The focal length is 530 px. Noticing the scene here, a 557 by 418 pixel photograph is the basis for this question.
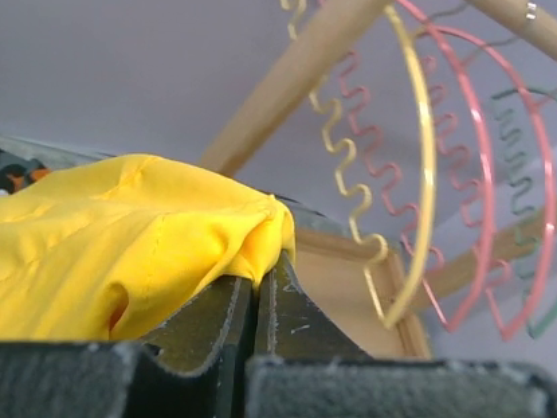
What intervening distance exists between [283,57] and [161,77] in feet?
1.011

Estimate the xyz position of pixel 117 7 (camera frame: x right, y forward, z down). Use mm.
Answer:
(-187, 603, -234)

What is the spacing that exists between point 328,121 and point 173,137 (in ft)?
0.812

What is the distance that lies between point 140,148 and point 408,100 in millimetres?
431

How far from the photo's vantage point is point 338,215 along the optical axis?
1101 millimetres

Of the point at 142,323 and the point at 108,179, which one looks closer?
the point at 142,323

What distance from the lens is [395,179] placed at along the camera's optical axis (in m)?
0.981

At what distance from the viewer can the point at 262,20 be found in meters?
0.656

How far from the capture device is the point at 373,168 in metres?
0.965

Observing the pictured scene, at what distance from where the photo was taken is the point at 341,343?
80 millimetres

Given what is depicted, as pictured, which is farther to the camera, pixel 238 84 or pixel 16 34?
pixel 238 84

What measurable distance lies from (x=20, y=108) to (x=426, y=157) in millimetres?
568

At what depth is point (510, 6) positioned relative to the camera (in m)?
0.404

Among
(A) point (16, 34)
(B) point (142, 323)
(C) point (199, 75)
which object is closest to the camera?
(B) point (142, 323)

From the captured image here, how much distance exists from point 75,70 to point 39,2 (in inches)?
4.27

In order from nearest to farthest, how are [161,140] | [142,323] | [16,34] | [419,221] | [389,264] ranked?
[142,323]
[419,221]
[16,34]
[161,140]
[389,264]

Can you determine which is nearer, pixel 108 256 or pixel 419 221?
pixel 108 256

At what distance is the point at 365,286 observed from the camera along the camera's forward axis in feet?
3.277

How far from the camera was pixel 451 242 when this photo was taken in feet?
3.621

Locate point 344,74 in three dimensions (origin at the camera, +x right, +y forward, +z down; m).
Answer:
(0.096, 0.758, -0.195)

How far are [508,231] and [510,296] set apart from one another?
0.210 m

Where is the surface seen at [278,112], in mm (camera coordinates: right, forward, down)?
(0, 460, -85)

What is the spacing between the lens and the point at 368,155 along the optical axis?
0.924 metres
